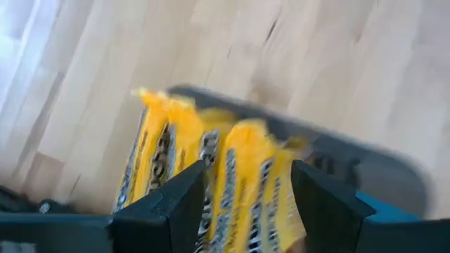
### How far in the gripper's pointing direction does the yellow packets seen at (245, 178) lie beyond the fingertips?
0.023 m

